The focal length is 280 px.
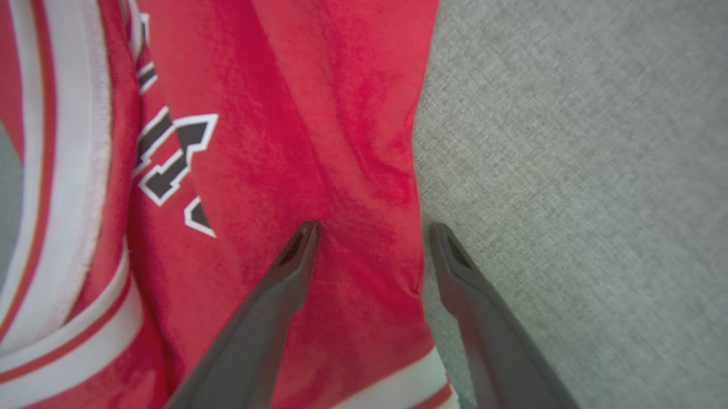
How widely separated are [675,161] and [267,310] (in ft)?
0.448

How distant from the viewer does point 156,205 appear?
0.097m

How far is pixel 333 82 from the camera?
8.8cm

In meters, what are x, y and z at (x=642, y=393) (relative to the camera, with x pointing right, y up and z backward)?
(0.099, -0.068, -0.093)

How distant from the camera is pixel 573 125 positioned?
90 millimetres

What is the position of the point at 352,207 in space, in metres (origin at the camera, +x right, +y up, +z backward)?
(-0.004, -0.001, -0.088)

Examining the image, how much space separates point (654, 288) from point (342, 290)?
0.107 meters

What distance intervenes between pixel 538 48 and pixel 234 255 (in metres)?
0.124

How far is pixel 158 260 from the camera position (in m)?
0.099

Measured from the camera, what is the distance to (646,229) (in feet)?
0.295

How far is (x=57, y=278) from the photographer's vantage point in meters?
0.089

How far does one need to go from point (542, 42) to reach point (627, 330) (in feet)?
0.334

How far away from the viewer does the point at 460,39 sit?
0.295ft

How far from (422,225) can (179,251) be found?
87 millimetres

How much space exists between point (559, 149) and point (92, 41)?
16.4cm

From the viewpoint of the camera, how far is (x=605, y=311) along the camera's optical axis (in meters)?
0.092

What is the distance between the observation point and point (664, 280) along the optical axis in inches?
3.57

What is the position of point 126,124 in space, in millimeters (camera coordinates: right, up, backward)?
(-83, 28, -93)
